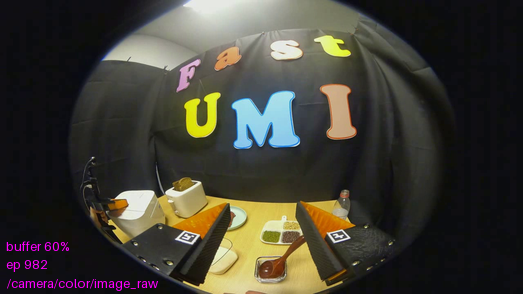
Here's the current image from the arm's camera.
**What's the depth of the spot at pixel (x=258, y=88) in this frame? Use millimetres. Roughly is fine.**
608 mm

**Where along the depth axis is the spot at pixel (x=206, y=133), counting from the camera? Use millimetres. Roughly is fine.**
727 mm

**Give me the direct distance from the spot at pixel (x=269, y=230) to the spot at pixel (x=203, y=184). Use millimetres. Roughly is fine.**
548 mm

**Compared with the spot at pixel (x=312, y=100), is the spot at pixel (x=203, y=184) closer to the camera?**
No

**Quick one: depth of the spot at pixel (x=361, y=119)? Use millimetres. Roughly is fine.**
466 mm

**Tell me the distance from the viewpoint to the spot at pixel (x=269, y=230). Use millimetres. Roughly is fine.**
435 mm

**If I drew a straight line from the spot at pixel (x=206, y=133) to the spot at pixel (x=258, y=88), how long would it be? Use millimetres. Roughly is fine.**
418 mm

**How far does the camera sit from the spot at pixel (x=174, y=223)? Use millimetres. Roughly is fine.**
439 mm

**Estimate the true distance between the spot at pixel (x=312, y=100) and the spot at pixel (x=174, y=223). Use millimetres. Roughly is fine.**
947 mm

